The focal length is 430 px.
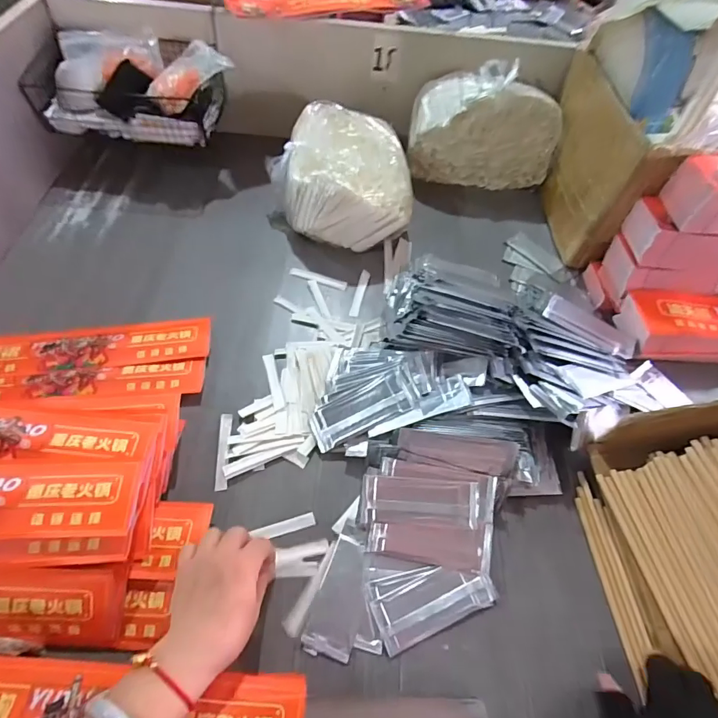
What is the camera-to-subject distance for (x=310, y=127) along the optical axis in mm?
669

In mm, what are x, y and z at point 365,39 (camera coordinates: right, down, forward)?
(10, -529, 717)

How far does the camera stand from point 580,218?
2.208ft

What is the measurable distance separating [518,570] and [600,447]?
174 millimetres

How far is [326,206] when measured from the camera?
2.069 feet

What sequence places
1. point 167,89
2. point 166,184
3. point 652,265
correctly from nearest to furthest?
point 652,265, point 167,89, point 166,184

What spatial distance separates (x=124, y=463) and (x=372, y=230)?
0.451 m

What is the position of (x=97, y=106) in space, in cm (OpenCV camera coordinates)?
(-41.8, -40.4, 69.0)

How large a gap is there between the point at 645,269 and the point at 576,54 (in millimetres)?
383

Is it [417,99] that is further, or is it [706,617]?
[417,99]

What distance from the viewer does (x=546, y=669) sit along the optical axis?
41.2 cm

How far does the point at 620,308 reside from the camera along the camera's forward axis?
638 mm

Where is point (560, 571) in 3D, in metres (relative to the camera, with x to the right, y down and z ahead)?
(0.216, 0.228, 0.464)

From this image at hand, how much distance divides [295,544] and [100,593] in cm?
17.9

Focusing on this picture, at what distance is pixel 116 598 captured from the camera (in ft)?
1.299

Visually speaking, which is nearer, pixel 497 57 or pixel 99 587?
pixel 99 587

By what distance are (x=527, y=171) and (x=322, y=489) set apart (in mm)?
672

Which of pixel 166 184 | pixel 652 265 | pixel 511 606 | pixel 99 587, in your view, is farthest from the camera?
pixel 166 184

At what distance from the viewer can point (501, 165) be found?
787mm

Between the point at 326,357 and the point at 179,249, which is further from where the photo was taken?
the point at 179,249

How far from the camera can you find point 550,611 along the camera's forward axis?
440 millimetres

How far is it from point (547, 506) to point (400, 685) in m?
0.243

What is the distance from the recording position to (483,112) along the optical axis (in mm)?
720
